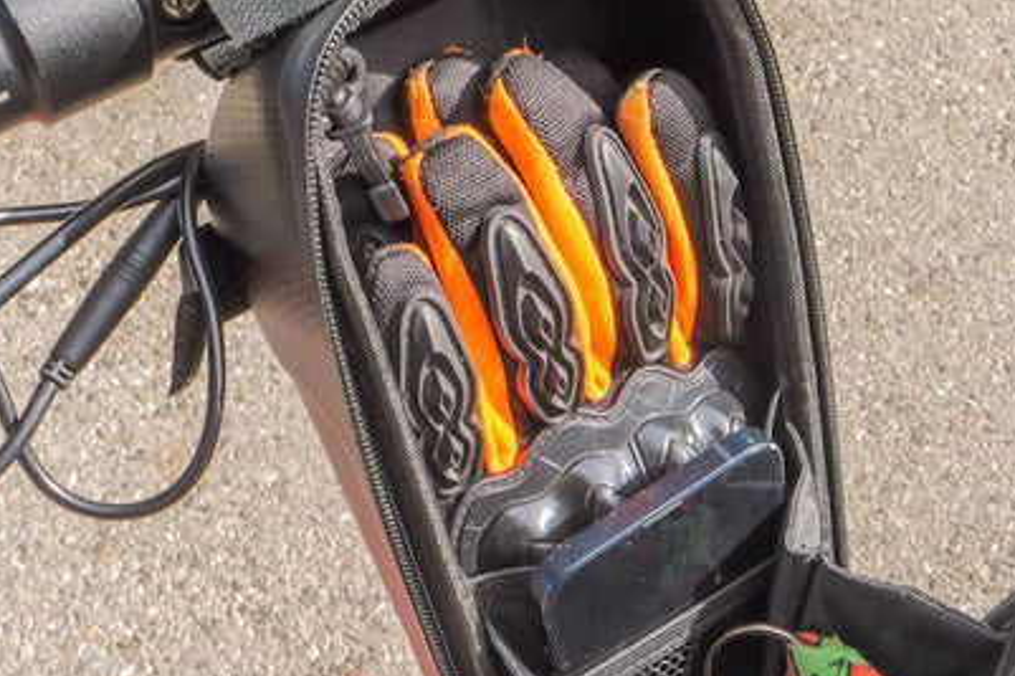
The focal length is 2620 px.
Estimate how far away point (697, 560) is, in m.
0.767
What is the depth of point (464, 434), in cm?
72.3
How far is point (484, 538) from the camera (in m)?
0.743
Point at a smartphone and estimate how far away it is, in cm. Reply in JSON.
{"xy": [659, 550], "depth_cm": 75.5}
